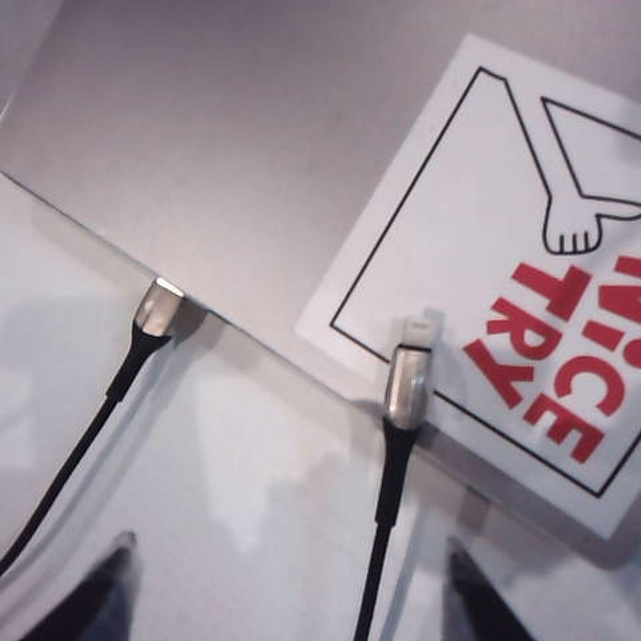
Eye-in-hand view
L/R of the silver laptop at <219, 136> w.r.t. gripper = Left.
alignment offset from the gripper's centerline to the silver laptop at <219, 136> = 0.028 m to the left, then 0.040 m up.
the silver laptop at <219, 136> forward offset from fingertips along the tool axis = 0.118 m.
